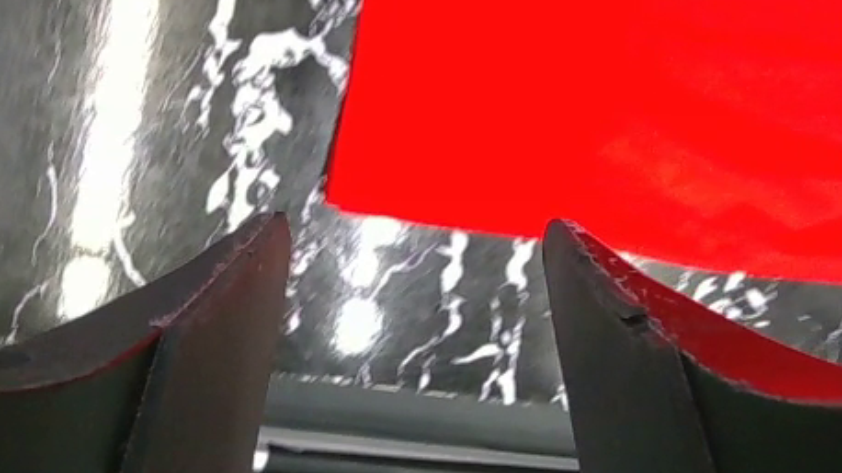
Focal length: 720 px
sideways alignment to the red cloth at [686, 10]:
12.4 centimeters to the right
the red cloth at [686, 10] offset from fingertips along pointing direction:
18.3 centimeters
